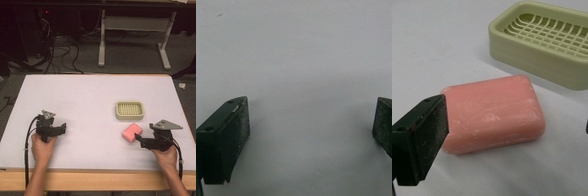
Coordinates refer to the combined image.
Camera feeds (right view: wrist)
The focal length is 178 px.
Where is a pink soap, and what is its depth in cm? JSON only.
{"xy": [493, 112], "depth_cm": 12.9}
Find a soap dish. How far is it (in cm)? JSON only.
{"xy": [554, 43], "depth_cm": 19.5}
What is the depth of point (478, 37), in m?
0.235
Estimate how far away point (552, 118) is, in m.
0.153
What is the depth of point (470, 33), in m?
0.242
